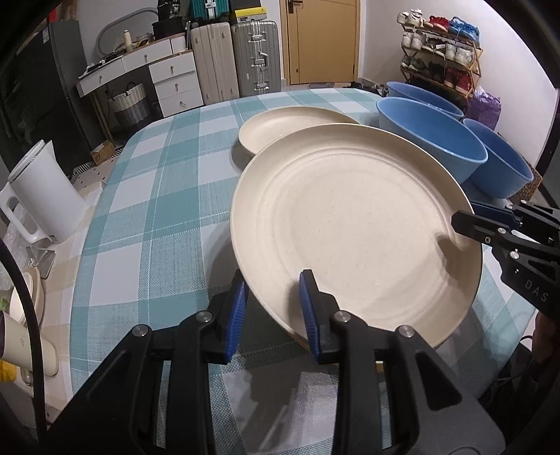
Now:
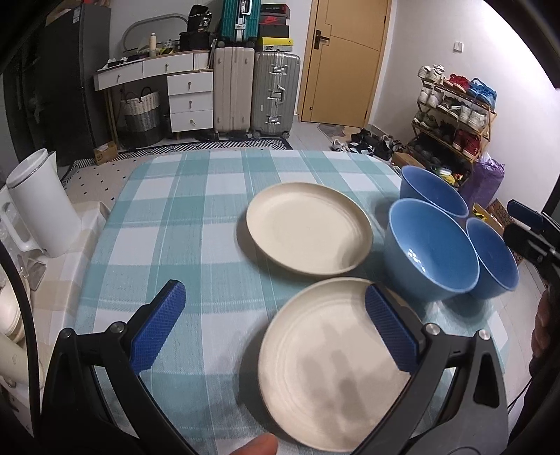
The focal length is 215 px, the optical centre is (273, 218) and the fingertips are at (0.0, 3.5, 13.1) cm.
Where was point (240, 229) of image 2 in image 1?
[235, 152]
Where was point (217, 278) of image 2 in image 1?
[215, 193]
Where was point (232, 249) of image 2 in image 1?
[229, 168]
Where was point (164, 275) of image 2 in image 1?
[162, 203]
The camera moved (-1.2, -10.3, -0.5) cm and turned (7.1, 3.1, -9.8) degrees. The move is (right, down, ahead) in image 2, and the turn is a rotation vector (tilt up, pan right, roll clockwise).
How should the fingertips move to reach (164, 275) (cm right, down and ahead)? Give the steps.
In image 1: (162, 203)
Lens distortion: too large to triangulate
Depth ≈ 29.0 cm
Right of the camera ≈ -16.7 cm
Down from the camera ≈ 8.7 cm
Offset = (right, down, depth) − fingertips = (-16.7, 8.7, 29.0) − (0.0, 3.5, 13.1) = (-16.7, 5.2, 15.9) cm
Would the fingertips close on that exact spot? no
